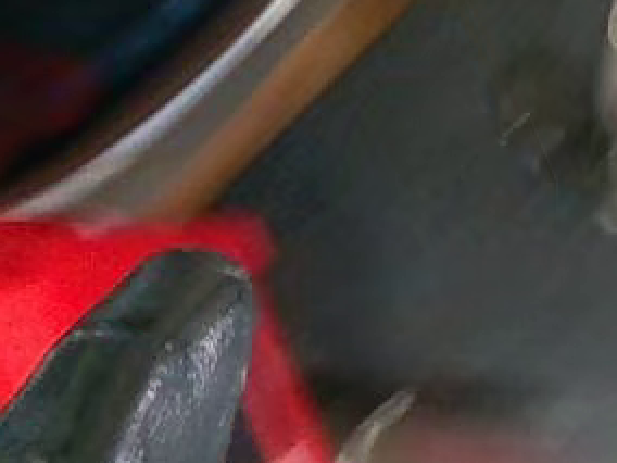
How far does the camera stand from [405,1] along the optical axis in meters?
0.84

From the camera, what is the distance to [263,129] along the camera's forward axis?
85.0 cm

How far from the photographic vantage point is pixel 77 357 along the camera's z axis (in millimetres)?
75

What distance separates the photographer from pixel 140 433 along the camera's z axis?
0.07m

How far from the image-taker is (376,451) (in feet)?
1.63

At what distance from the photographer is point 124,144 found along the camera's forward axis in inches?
26.45

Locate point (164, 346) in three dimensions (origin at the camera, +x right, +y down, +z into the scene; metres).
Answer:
(-0.012, 0.010, 0.077)

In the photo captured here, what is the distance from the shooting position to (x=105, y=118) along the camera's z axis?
664 mm

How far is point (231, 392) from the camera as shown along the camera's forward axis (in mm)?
96

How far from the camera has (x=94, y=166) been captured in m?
0.67
